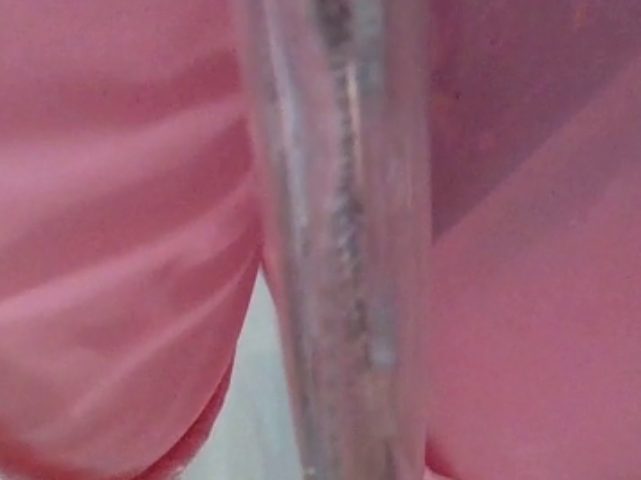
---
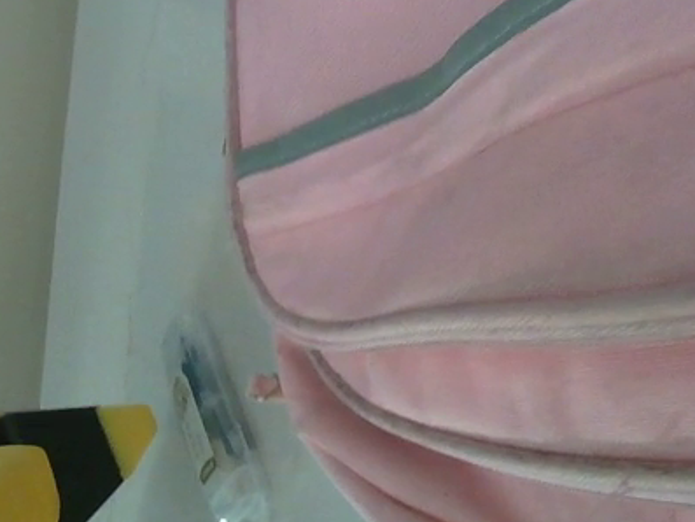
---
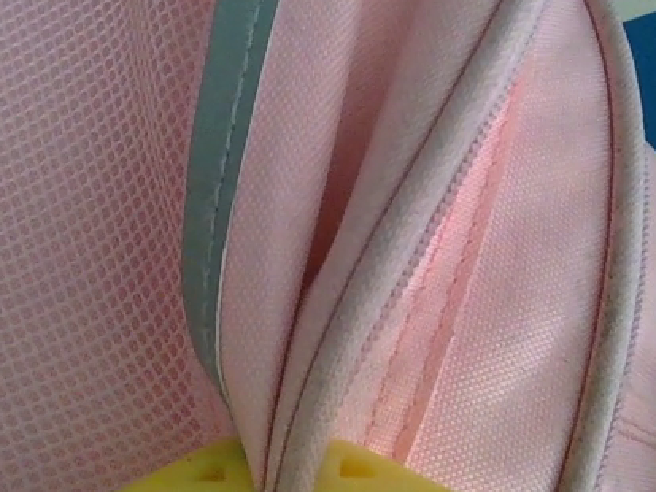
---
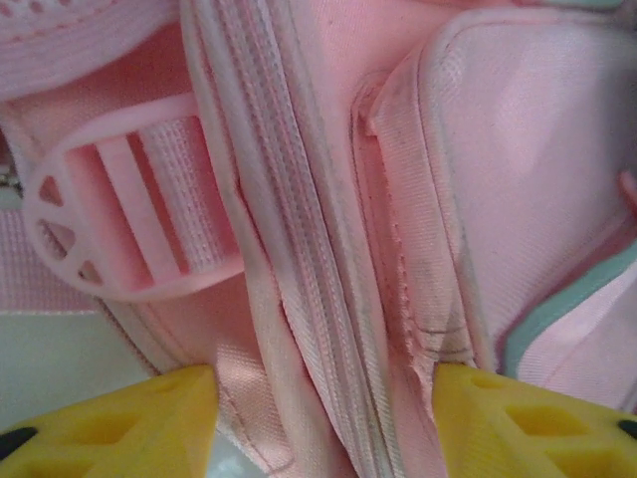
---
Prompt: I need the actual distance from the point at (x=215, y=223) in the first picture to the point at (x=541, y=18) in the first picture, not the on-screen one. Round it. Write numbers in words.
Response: ten centimetres

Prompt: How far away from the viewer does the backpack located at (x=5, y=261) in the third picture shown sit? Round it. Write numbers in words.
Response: eleven centimetres

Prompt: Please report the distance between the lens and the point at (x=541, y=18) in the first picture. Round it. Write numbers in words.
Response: seventeen centimetres

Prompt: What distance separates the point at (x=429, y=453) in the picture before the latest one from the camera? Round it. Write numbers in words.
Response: ten centimetres

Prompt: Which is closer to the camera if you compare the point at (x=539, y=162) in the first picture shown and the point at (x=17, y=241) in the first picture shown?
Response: the point at (x=17, y=241) in the first picture shown

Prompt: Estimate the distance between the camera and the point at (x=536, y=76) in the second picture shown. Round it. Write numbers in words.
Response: thirteen centimetres

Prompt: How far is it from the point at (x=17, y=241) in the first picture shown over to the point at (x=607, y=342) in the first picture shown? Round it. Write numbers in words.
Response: thirteen centimetres

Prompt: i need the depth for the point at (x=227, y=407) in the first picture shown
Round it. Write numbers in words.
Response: sixty-three centimetres

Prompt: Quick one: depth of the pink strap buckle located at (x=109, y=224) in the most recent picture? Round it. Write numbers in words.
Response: seven centimetres

